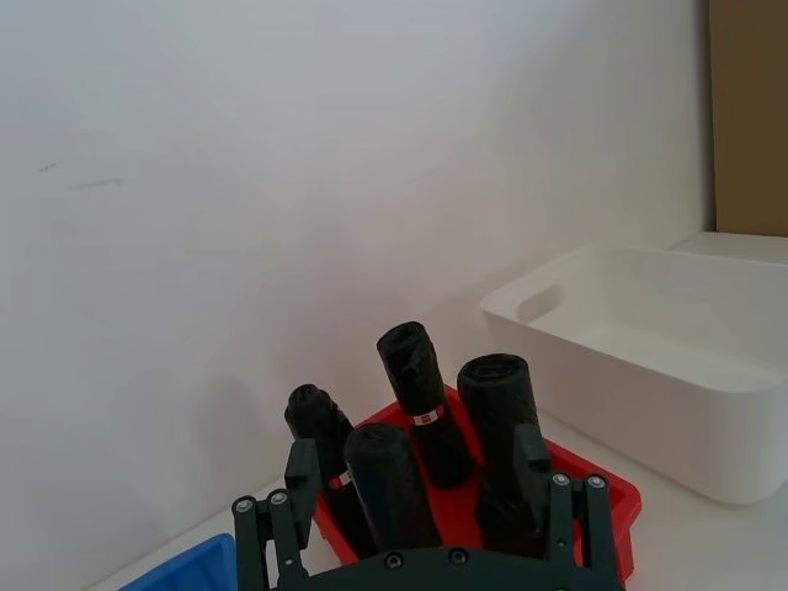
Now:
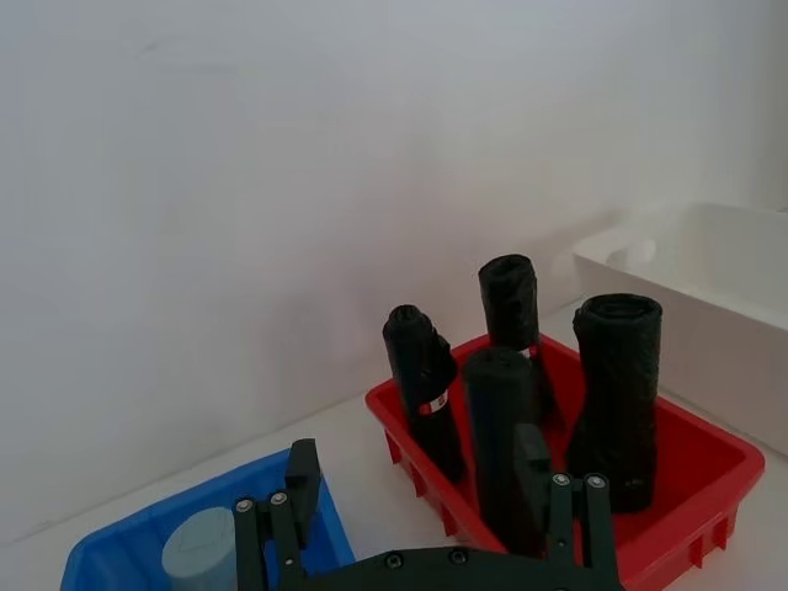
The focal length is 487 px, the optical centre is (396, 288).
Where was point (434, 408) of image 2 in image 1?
[343, 481]
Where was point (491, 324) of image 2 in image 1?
[397, 391]
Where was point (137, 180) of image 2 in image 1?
[41, 290]
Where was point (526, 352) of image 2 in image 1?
[433, 414]
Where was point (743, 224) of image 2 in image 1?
[633, 264]
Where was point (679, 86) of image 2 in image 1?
[565, 143]
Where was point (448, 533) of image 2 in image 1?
out of view
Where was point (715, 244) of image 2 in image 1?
[615, 283]
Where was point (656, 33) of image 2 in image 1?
[535, 100]
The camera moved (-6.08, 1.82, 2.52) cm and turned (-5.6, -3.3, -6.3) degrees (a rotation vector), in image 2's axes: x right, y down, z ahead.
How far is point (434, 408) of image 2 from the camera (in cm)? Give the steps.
Same point in image 1: (343, 481)
Lens distortion: small
Corrected for the turn = (343, 481) rotated by (5.6, 3.3, 6.3) degrees = (355, 422)
Parallax in x = 355 - 434 = -79 px
Pixels from centre = 355 - 396 = -41 px
Depth = (focal length · move right - pixels from centre · move ahead) / parallax = (487 · (-6.08) - (-41) · 2.52) / (-79) = (-2960.96 - (-103.32)) / (-79) = -2857.64 / (-79) = 36.2 cm
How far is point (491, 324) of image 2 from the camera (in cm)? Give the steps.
Same point in image 1: (397, 391)
Lens distortion: small
Corrected for the turn = (397, 391) rotated by (5.6, 3.3, 6.3) degrees = (416, 343)
Parallax in x = 416 - 491 = -75 px
Pixels from centre = 416 - 396 = 20 px
Depth = (focal length · move right - pixels from centre · move ahead) / parallax = (487 · (-6.08) - 20 · 2.52) / (-75) = (-2960.96 - 50.4) / (-75) = -3011.36 / (-75) = 40.2 cm
